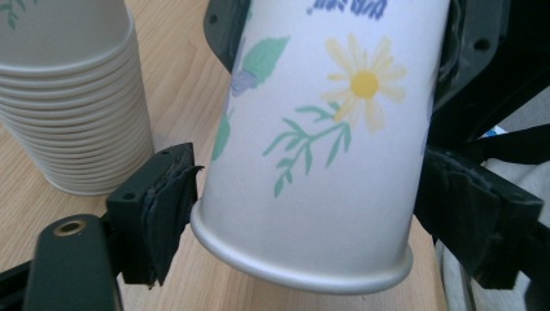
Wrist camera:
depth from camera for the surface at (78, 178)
16.8 centimeters
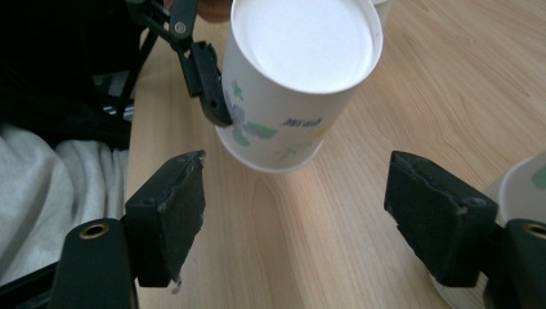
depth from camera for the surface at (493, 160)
24.1 centimeters
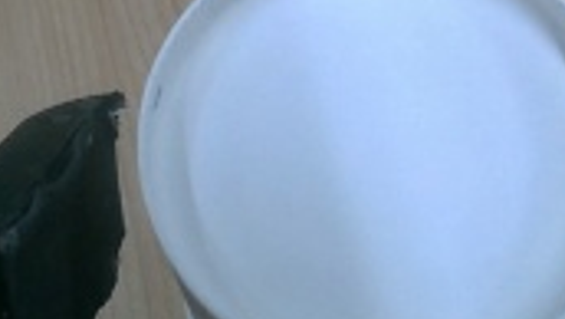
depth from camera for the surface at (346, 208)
9.2 centimeters
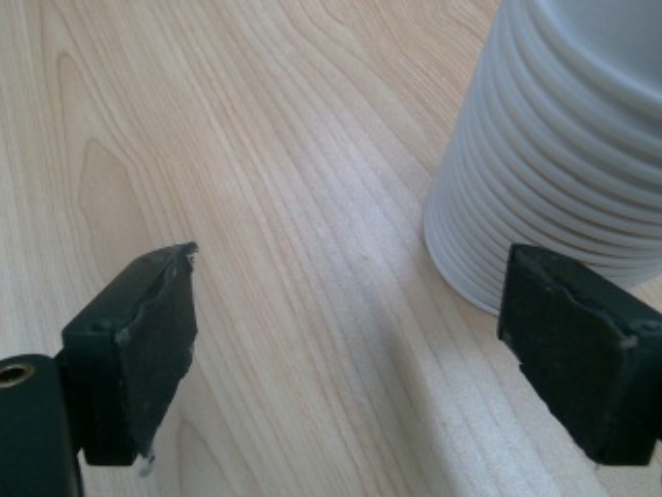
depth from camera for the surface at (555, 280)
8.2 centimeters
